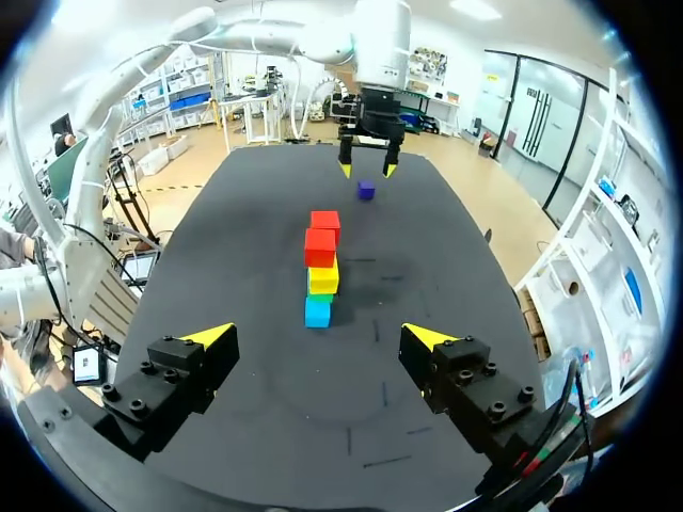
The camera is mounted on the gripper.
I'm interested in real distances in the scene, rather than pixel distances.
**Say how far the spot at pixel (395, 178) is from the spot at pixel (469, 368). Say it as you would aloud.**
Fifty-eight centimetres.

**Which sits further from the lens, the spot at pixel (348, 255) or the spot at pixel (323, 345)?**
The spot at pixel (348, 255).

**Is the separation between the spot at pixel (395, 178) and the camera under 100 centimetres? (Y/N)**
Y.

